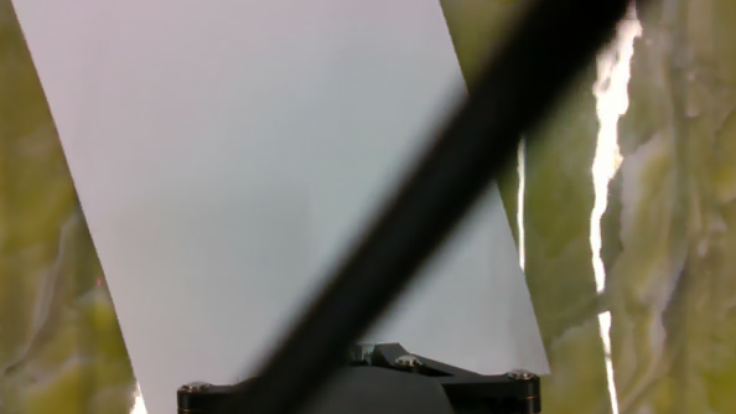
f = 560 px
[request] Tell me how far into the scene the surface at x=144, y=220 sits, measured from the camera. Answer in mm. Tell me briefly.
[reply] Roughly 300 mm from the viewpoint.
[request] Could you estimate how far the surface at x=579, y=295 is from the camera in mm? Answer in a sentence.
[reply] It's about 301 mm away.
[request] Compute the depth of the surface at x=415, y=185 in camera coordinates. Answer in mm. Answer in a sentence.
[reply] It's about 298 mm away.
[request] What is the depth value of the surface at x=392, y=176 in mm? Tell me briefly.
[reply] Roughly 298 mm.
